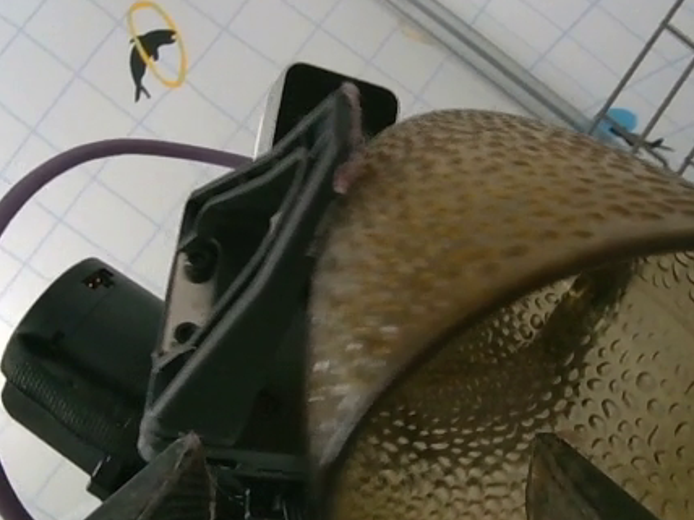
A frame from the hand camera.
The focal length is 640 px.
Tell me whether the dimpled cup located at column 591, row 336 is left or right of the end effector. Right, that's it.
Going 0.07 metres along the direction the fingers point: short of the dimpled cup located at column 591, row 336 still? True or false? false
